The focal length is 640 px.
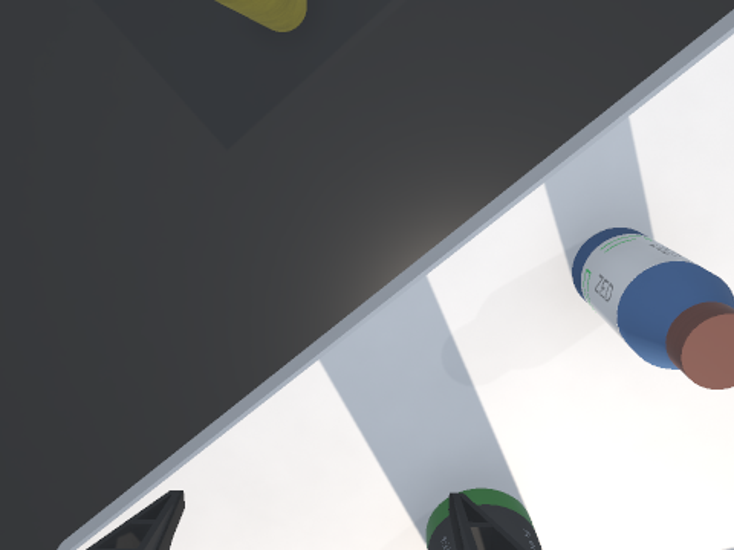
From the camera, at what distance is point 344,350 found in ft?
1.15

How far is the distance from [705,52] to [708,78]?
0.48 inches

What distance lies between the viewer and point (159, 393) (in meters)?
1.35

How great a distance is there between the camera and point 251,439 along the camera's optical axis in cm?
36.6

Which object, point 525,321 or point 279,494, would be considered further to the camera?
point 279,494

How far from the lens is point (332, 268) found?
126.4cm

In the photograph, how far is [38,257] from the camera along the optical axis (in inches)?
49.60

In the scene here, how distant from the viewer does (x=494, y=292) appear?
33.9 centimetres

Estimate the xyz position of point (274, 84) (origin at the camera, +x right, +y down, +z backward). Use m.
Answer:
(-0.170, -0.349, -1.162)

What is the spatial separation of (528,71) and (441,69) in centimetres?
15.7

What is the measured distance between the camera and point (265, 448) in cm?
36.8

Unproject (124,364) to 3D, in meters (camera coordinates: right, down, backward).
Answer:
(-0.510, 0.188, -1.328)

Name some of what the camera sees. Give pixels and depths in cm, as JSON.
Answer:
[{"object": "bottle", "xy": [669, 309], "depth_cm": 24.8}]

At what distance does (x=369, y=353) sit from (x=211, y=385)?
3.486ft

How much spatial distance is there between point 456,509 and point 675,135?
0.25 meters

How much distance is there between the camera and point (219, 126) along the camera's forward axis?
118.4 centimetres
